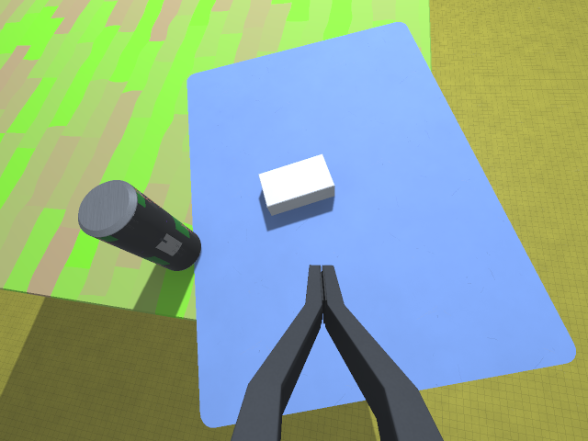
How far into the scene is the can near (138, 226), counting from the camera? No need to be exact. 248 mm
How far into the scene is the surface at (584, 77), counting from the camera? No need to be exact. 1407 mm
How far into the scene is the box near (297, 185), counting from the camera? No need to be exact. 345 mm
How far into the scene is the surface at (62, 107), counting from the camera? No need to be exact. 501 mm
How far into the scene is the surface at (571, 34), counting from the camera? No need to be exact. 1518 mm
